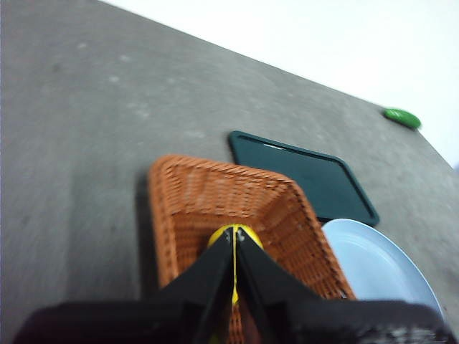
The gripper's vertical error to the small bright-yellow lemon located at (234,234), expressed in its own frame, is 0.4 centimeters up.
